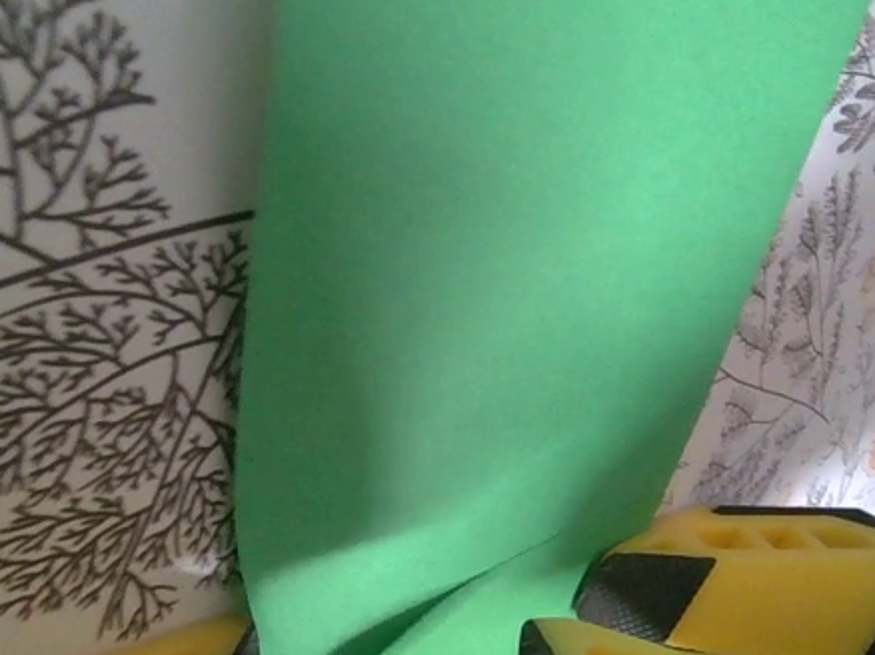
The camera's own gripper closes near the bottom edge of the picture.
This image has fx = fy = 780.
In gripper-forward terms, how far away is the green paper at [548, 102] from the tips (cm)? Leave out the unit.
2.3

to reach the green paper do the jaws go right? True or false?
True.

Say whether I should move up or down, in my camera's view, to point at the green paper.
up

